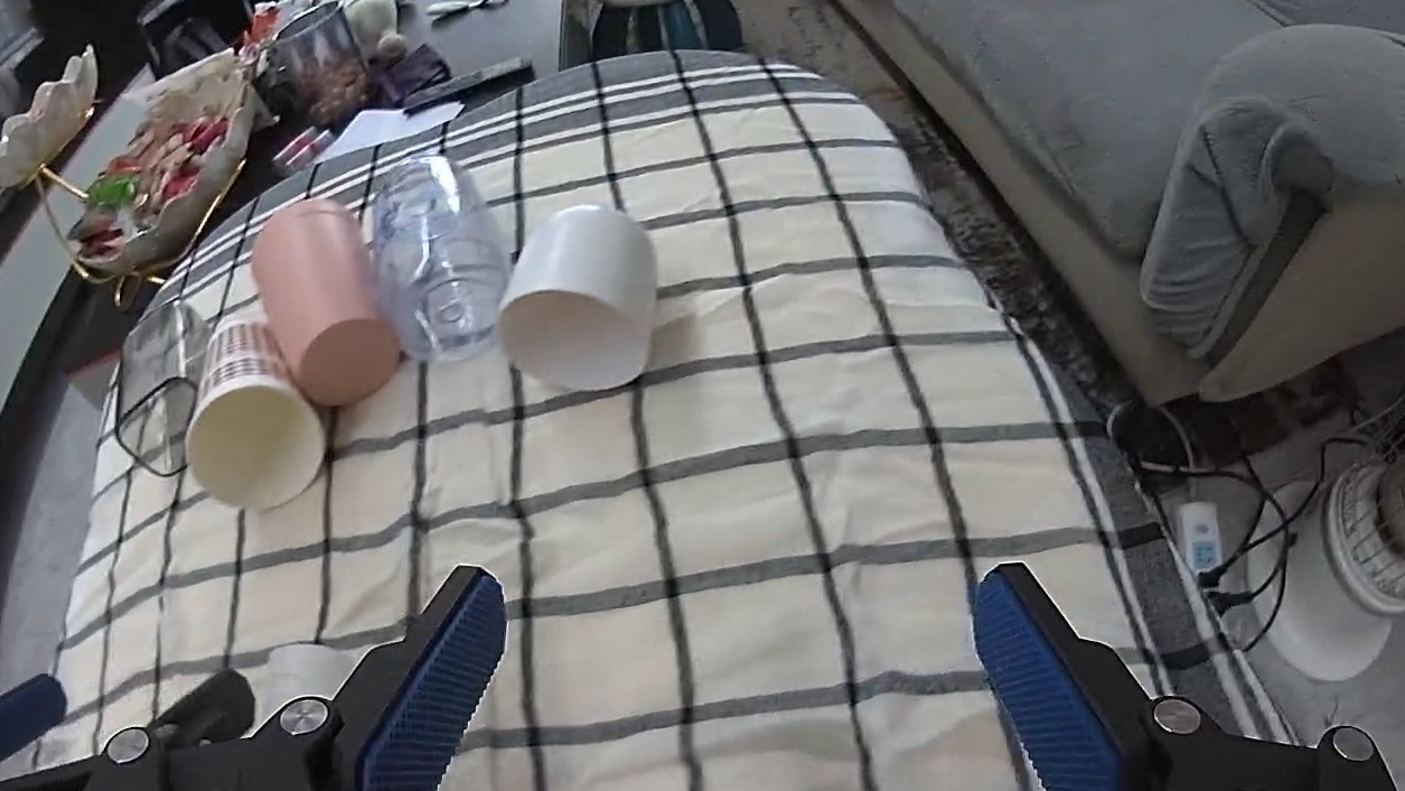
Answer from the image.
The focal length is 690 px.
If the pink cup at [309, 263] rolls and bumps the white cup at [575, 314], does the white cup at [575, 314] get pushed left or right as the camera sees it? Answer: Right.
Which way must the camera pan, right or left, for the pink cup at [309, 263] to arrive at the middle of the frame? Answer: Left.
